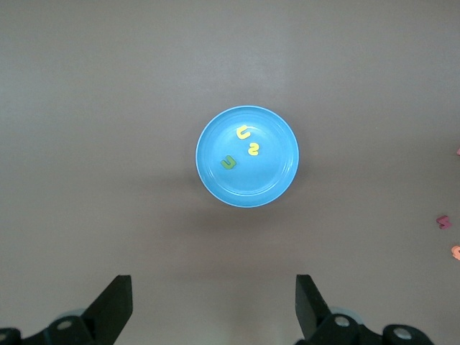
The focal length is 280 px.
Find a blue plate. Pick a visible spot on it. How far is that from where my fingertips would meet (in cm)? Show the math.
Where the fingertips would meet: pixel (214, 280), depth ≈ 16.4 cm
Blue plate: pixel (246, 147), depth ≈ 54.6 cm
Ahead = object depth - fingertip depth = 54.6 - 16.4 = 38.2 cm
Right of the fingertips ≈ 3.9 cm
Down from the fingertips ≈ -11.7 cm
Straight-line distance = sqrt(ahead^2 + right^2 + down^2) = sqrt(38.2^2 + 3.9^2 + (-11.7)^2) = 40.1 cm
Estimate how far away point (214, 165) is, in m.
0.550
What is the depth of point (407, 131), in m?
0.545
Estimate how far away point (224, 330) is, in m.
0.640
